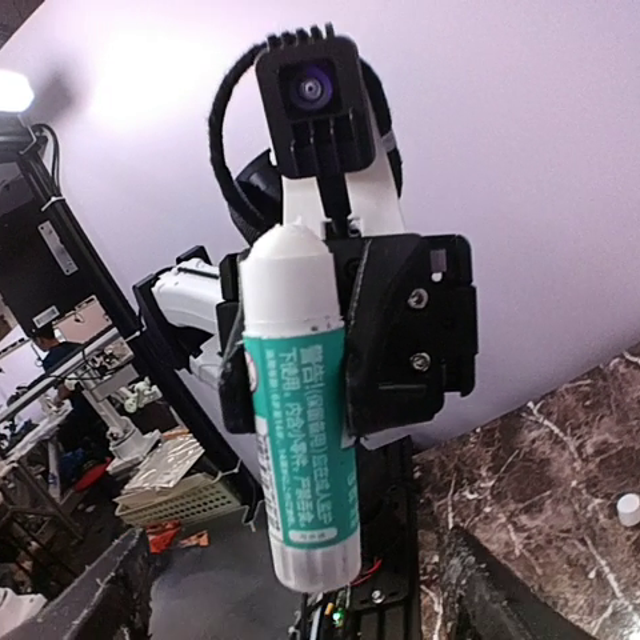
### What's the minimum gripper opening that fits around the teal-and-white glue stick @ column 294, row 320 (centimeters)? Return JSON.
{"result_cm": 1.9}

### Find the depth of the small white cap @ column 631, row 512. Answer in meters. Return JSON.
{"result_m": 0.317}

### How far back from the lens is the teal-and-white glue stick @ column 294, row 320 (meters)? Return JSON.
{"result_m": 0.090}

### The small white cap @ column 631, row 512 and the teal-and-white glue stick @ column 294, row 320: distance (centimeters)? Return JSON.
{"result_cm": 42.3}

